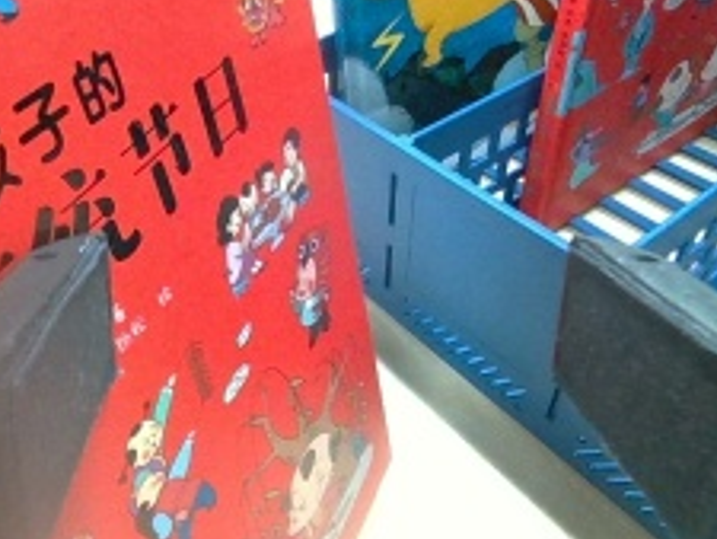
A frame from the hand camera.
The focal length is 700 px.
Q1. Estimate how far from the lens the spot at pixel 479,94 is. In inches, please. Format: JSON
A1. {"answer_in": 14}

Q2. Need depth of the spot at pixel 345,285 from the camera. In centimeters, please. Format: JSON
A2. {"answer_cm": 20}

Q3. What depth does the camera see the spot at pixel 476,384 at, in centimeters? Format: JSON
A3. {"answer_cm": 28}

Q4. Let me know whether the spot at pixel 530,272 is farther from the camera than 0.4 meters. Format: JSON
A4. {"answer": false}

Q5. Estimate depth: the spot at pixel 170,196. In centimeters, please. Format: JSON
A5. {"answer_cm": 12}

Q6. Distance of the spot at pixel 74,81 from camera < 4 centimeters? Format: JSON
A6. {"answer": false}

